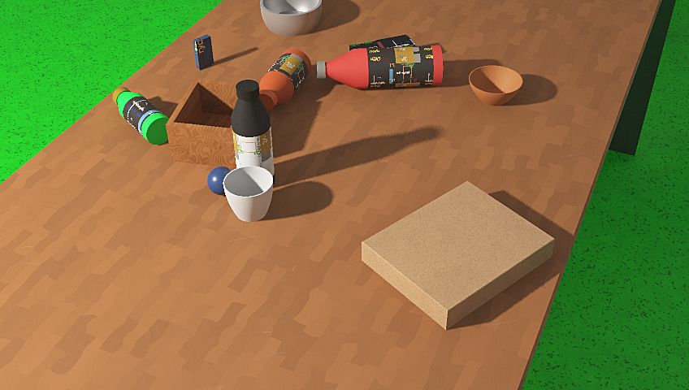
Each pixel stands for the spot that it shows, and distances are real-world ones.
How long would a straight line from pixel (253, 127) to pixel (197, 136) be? Roughly 12.6cm
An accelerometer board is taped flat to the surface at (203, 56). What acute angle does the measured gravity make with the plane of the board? Roughly 0°
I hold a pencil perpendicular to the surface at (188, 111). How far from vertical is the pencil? Roughly 90°
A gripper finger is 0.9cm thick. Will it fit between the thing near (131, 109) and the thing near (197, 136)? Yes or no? Yes
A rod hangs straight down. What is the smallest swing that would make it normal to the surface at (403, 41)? Roughly 1°
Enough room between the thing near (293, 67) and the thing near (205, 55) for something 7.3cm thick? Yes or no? Yes
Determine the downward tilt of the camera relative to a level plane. Roughly 40°
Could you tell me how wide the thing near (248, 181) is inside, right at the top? Roughly 6.3cm
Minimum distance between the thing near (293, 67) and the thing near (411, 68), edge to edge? Roughly 1.1cm
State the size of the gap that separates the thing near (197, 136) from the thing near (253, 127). Roughly 1.5cm
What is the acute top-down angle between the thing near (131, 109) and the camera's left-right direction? Roughly 51°
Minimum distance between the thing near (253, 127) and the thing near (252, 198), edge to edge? Roughly 0.8cm
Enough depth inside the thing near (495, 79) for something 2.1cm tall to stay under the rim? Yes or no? Yes
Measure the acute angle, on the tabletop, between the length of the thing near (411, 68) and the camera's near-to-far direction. Roughly 87°
